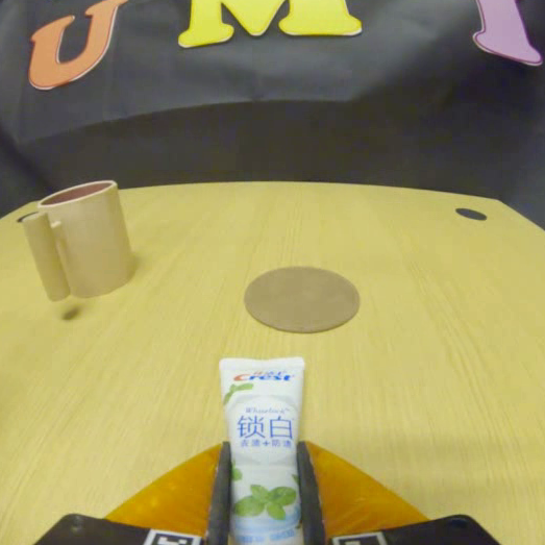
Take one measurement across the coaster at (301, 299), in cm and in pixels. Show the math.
True size ≈ 9.1 cm
Edge pixels: (244, 299), (360, 299)
Size in pixels = 360 − 244 = 116 px
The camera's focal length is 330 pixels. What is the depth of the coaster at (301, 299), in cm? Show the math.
Distance from the camera = focal length × true size ÷ size in pixels = 330 × 9.1 ÷ 116 = 25.9 cm
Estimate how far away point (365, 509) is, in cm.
8.3
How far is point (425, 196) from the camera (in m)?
0.522
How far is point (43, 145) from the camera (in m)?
0.515
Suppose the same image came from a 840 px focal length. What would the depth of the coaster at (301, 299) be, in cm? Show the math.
Distance from the camera = focal length × true size ÷ size in pixels = 840 × 9.1 ÷ 116 = 65.9 cm
